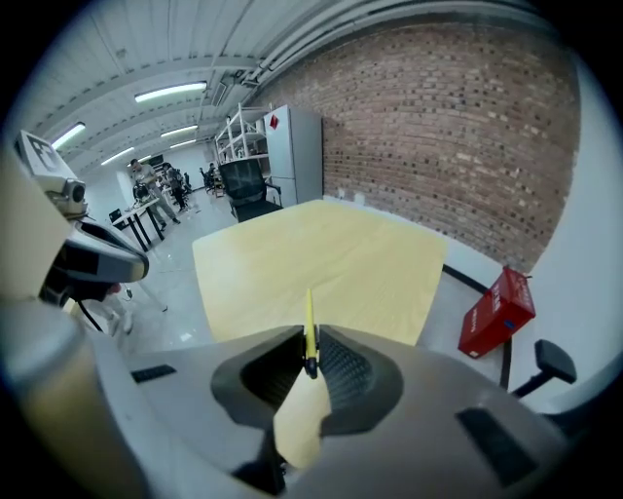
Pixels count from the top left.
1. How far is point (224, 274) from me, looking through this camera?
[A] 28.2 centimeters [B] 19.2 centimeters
[A]
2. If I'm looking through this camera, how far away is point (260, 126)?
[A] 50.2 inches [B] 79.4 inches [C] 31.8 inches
[B]
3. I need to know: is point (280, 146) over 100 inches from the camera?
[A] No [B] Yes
[A]
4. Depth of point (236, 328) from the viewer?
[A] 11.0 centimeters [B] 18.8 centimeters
[B]
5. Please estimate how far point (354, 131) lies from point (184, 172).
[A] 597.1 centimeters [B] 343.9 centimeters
[A]
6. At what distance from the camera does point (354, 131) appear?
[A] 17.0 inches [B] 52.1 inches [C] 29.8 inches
[B]
